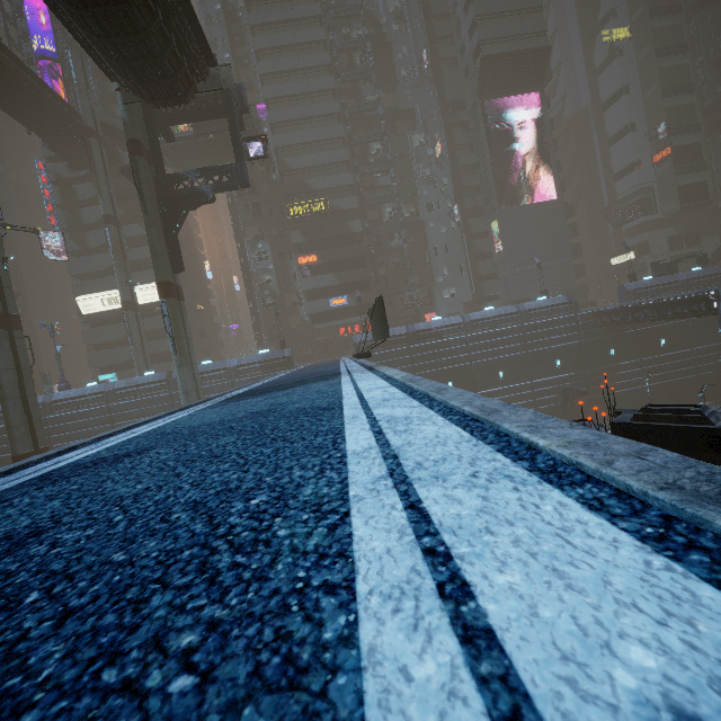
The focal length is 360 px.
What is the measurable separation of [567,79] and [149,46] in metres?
81.3

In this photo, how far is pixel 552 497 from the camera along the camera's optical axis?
1176mm

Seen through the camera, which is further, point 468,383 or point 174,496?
point 468,383

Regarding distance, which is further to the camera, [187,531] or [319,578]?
[187,531]

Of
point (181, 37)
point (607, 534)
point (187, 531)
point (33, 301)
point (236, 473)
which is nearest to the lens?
point (607, 534)

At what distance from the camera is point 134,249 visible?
4597 centimetres

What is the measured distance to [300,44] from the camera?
4488 cm

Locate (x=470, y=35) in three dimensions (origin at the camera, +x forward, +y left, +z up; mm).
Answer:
(46625, -14206, 42035)

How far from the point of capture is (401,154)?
159ft

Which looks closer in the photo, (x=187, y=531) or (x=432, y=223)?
(x=187, y=531)

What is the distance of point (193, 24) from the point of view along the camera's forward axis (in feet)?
58.4

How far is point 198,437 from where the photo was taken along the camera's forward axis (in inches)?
141

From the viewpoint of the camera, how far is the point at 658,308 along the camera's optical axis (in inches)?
1201

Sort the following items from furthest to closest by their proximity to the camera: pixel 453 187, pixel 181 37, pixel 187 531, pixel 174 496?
pixel 453 187
pixel 181 37
pixel 174 496
pixel 187 531

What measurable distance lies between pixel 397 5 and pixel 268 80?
68.7 feet

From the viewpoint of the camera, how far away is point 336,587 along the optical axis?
0.89 m

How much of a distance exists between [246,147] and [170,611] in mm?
29146

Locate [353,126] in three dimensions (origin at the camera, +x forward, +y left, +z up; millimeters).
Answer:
(49688, 1009, 32219)

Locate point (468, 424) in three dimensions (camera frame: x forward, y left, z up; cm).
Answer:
(225, -67, -40)

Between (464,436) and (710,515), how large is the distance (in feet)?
3.93

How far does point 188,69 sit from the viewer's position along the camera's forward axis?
1933 cm

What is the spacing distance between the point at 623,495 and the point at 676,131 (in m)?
80.3

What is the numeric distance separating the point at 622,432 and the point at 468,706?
11.9 meters
